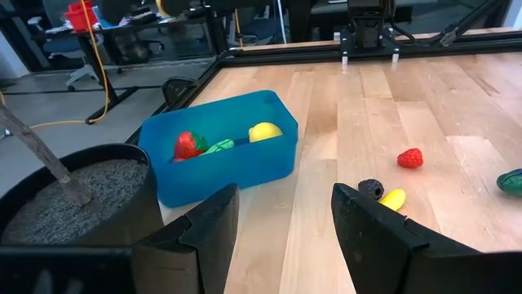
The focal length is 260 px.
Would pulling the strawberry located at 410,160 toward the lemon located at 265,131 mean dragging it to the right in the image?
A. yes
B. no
B. no

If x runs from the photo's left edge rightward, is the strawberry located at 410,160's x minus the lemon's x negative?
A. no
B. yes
A. no

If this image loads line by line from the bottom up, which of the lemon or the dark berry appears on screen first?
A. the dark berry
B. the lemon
A. the dark berry

